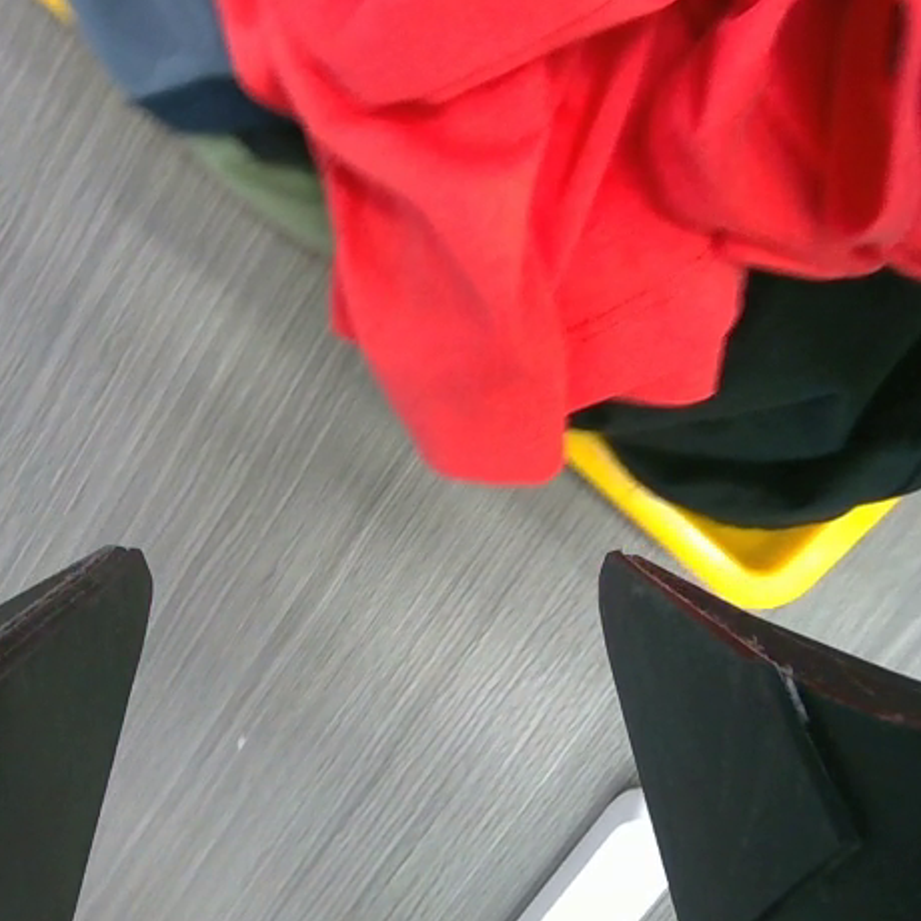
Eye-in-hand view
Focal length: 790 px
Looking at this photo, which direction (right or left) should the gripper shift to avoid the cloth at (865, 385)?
Left

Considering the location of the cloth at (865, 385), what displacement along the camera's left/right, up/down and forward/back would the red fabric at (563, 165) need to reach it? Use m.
0.089 m to the right, 0.044 m down, 0.038 m forward

